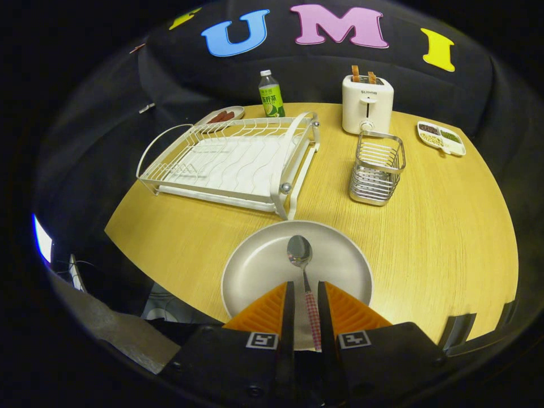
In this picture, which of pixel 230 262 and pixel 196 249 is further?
pixel 196 249

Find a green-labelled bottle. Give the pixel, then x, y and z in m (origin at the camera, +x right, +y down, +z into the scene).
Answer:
[271, 94], at (-0.018, -0.345, 0.431)

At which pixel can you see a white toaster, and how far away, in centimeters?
(367, 104), 31.0 centimeters

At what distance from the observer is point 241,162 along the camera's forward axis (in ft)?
1.354

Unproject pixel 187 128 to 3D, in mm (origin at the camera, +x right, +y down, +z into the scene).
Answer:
(-505, -489, 912)

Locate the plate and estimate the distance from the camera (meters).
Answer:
[257,272], 0.239 meters

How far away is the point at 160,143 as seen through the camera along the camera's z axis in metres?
0.833

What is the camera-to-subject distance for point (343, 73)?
492 mm

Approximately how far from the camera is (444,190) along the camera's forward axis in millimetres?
237

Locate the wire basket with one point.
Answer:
(377, 168)

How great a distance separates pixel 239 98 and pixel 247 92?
0.062 m

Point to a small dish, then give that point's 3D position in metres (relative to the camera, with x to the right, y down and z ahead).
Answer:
(221,116), at (-0.211, -0.386, 0.631)

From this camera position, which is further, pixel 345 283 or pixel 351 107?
pixel 351 107

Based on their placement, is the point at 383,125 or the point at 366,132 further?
the point at 383,125

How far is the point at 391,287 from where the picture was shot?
0.576 ft

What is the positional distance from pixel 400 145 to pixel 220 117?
634mm

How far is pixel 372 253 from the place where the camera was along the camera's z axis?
0.707 feet

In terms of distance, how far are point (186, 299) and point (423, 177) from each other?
505 millimetres

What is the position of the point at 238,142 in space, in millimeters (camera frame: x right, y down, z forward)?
(-96, -190, 476)

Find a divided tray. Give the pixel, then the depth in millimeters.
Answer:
[441, 137], 312 millimeters

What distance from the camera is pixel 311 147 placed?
1.296ft

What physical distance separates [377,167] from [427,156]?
0.254 metres

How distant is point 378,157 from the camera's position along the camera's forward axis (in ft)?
0.935
